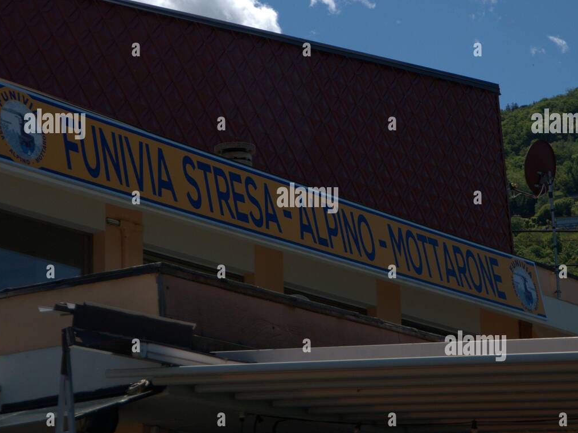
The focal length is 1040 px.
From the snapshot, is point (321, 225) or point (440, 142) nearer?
point (321, 225)

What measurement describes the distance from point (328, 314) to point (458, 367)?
191 inches

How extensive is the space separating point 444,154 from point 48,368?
13.9m

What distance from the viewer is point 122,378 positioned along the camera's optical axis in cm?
997

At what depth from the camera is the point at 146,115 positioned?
17387 millimetres

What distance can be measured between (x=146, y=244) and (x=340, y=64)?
806cm

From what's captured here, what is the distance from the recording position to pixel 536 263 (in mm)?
21654

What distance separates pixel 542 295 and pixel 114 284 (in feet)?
41.6

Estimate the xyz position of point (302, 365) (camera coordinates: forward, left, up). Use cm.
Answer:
(842, -11, -121)

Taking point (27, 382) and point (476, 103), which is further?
point (476, 103)

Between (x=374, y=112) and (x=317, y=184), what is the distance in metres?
2.55

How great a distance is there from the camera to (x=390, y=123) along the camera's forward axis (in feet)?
72.0

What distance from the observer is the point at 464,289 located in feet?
61.1

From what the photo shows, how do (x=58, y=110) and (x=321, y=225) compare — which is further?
(x=321, y=225)

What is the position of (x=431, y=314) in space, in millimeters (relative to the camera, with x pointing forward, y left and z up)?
(19410, -2664, -1833)

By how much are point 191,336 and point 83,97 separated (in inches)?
302

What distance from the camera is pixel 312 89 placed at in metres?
20.6

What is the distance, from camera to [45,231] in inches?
541

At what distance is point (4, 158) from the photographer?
1176cm

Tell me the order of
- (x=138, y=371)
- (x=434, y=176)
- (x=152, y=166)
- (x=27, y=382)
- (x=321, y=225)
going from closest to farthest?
1. (x=138, y=371)
2. (x=27, y=382)
3. (x=152, y=166)
4. (x=321, y=225)
5. (x=434, y=176)

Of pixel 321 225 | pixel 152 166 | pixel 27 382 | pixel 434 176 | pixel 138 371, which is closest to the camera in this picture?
pixel 138 371

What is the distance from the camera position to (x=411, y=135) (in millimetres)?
22346

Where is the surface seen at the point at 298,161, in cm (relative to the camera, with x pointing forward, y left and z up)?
(1992, -17, 105)
